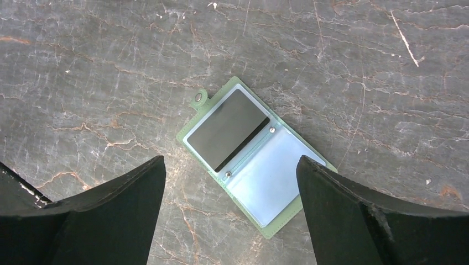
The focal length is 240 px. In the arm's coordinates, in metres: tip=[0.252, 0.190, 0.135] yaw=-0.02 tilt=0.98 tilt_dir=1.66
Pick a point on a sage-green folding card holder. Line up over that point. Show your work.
Sage-green folding card holder: pixel (254, 174)
Where the gripper would land: (249, 157)
Gap right in the image ≈ 0.005 m
Gap up in the image ≈ -0.019 m
Image right, in the arm's axes = (cos(yaw), sin(yaw)) = (cos(-0.02), sin(-0.02)) = (1.000, -0.020)
Image up, in the arm's axes = (-sin(yaw), cos(yaw)) = (0.020, 1.000)
Move = gap right × image right + gap up × image up = 0.005 × (1.000, -0.020) + (-0.019) × (0.020, 1.000) = (0.005, -0.019) m
Target = tip + move = (0.252, 0.190) + (0.005, -0.019) = (0.257, 0.171) m
Distance to move = √(0.005² + (-0.019)²) = 0.01965 m
Lined up to begin with (within 0.02 m)? 0.01965 < 0.02, so yes
